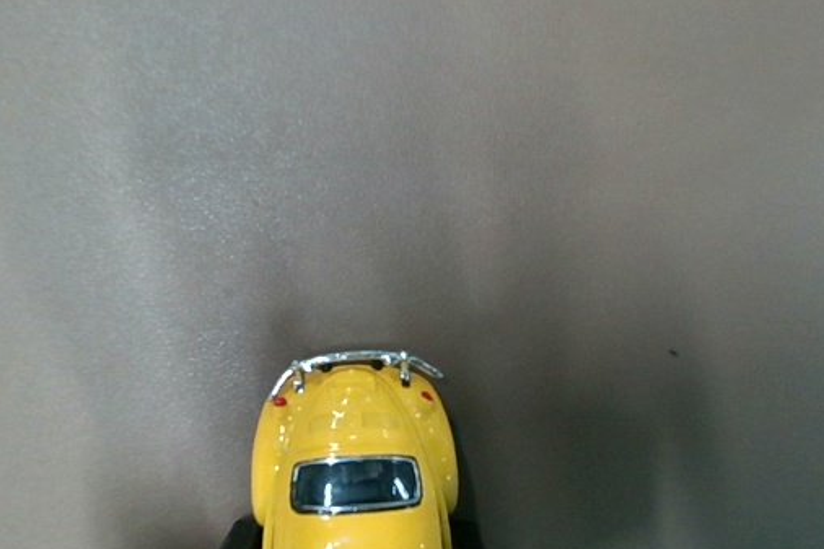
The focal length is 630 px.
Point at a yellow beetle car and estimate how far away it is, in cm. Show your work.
Position in the image: (354, 463)
Opposite edges: (259, 524), (447, 524)
Apparent size = 447 - 259 = 188 px
Actual size ≈ 3.8 cm
Distance = focal length * actual size / apparent size = 630 * 3.8 / 188 = 12.7 cm
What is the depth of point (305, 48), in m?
0.145
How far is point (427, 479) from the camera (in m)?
0.128
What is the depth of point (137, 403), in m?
0.147
